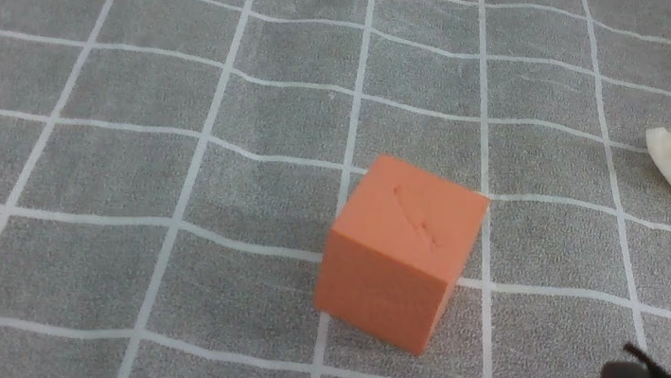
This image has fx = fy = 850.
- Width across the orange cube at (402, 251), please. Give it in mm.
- Looks like 35 mm.
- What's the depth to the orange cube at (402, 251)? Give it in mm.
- 220 mm, roughly.
